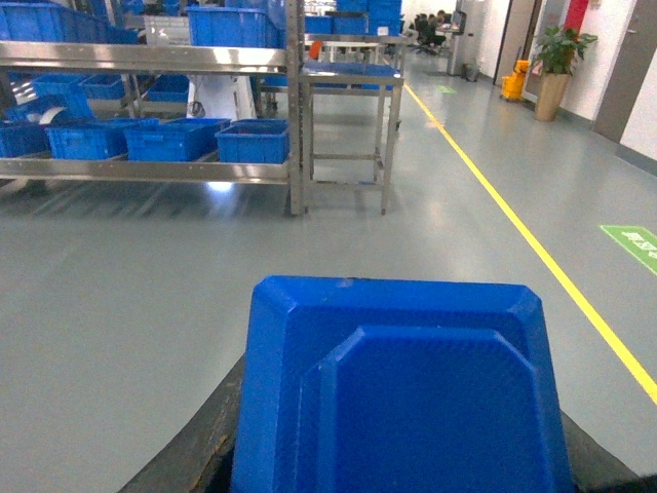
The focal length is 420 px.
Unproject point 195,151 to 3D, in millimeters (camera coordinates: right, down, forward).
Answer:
(-773, -573, 2240)

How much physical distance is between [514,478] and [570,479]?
0.036ft

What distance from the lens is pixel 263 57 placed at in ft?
6.172

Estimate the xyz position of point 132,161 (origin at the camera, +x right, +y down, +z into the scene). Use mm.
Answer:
(-1056, -491, 2123)

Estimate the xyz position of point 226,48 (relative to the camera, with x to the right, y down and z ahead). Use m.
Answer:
(-0.502, -0.936, 1.850)

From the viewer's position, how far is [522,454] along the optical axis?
0.062 metres

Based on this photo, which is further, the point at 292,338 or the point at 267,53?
the point at 267,53

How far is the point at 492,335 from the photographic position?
6.3 centimetres

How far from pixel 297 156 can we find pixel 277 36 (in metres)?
0.600

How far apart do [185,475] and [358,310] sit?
3.4 centimetres

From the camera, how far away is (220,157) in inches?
84.16

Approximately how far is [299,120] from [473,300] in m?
2.230

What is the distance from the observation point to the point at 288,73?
1.998 metres

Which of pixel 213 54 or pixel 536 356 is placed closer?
pixel 536 356

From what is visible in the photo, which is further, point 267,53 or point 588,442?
point 267,53

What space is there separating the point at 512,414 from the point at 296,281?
0.127ft

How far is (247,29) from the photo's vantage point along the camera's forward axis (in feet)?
6.008

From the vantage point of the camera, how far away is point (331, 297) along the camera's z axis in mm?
63

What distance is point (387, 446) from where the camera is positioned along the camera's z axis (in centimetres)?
6.2

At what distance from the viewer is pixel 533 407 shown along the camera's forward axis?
62mm

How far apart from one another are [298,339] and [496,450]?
34mm
